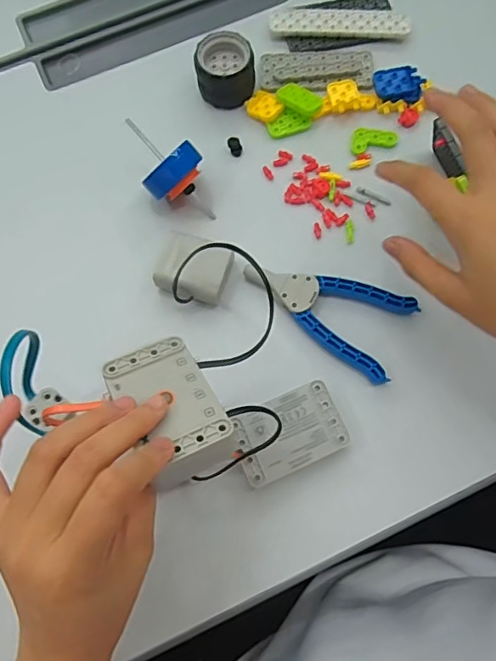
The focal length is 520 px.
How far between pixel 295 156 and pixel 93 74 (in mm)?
208

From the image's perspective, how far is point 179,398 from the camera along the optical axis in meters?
0.28

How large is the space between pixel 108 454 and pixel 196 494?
0.14 m

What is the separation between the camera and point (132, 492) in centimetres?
22.6

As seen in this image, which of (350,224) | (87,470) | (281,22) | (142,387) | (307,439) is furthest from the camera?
(281,22)

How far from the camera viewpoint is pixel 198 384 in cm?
29.1

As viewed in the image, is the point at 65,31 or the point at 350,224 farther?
the point at 65,31

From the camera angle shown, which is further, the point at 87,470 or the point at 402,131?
the point at 402,131

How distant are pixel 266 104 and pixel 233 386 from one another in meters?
0.25

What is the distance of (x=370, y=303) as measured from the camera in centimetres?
39.5

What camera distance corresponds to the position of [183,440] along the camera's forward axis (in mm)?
267

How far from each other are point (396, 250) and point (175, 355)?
15.9cm

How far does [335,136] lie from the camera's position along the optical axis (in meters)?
0.44

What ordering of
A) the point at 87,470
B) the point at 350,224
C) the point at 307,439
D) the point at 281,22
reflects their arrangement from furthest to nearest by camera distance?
the point at 281,22, the point at 350,224, the point at 307,439, the point at 87,470

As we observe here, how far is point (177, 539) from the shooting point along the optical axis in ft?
1.16

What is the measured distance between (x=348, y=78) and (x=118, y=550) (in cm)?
41.2

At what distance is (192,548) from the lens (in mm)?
356

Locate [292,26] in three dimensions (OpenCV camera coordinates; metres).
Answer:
(0.040, -0.273, 0.469)

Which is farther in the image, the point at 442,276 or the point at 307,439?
the point at 307,439

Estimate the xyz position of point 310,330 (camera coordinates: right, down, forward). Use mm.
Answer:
(47, 0, 389)

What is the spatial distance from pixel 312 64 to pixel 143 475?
0.39 meters

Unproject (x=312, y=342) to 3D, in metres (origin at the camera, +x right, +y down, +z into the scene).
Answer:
(0.049, 0.009, 0.392)

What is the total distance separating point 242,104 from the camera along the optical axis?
0.45 meters
